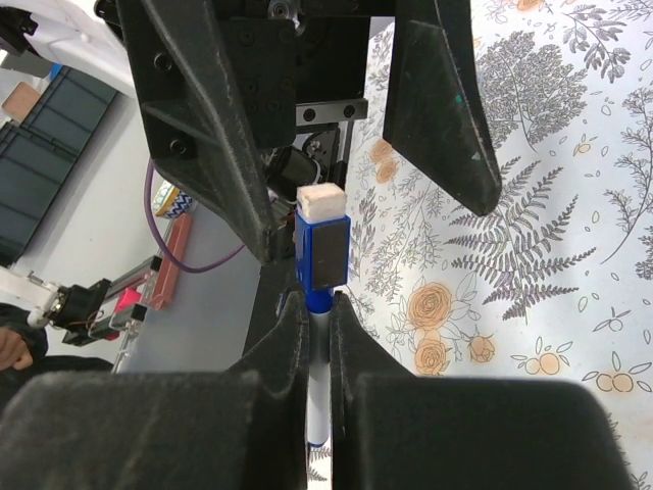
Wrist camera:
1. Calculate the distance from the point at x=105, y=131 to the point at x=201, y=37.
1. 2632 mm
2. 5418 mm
1
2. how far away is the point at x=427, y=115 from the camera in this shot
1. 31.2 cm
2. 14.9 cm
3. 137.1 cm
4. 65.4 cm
2
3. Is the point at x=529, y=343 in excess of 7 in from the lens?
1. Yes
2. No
1
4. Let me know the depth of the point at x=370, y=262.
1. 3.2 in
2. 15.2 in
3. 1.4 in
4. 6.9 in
2
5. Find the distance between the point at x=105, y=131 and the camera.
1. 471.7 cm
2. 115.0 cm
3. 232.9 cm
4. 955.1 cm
3
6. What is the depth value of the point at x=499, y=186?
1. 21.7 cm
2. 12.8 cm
2
